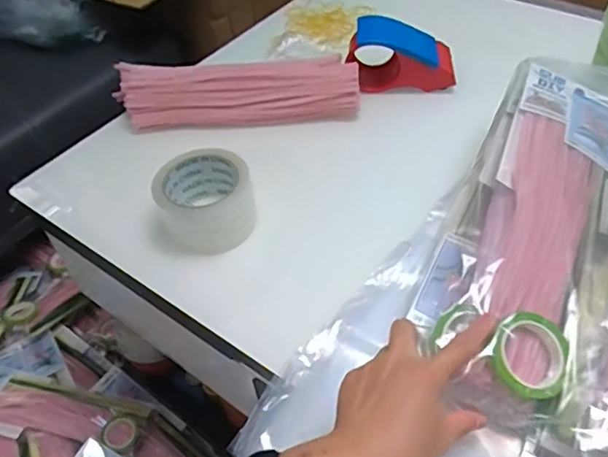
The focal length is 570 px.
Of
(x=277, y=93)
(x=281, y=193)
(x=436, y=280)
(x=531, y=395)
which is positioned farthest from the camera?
(x=281, y=193)

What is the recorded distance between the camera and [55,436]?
95.3 centimetres

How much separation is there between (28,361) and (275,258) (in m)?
0.512

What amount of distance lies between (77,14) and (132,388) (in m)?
0.832

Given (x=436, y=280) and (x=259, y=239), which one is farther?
(x=259, y=239)

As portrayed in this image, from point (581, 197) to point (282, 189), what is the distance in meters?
0.486

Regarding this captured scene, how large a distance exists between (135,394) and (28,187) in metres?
0.435

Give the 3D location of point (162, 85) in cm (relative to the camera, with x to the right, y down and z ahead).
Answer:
(-19.1, -19.2, 76.9)

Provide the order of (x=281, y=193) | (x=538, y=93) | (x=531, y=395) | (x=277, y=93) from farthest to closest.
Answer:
(x=281, y=193) → (x=277, y=93) → (x=538, y=93) → (x=531, y=395)

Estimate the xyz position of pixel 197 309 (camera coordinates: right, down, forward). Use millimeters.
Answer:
(-168, 127, 900)

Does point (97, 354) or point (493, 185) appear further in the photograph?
point (97, 354)

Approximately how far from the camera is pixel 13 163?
1.137 metres

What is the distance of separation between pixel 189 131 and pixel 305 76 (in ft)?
0.581

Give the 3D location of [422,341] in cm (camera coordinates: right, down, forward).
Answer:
(8.9, 8.4, 42.9)

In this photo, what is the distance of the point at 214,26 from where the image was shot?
1.349 m

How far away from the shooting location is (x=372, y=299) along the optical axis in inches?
21.24

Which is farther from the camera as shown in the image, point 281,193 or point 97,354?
point 97,354

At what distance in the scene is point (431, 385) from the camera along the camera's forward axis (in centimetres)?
37.0

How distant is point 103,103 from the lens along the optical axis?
1231mm

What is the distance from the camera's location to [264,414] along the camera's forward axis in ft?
1.581

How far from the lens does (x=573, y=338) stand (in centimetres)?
42.5

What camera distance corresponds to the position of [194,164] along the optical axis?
644mm

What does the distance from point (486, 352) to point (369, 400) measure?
0.092 meters
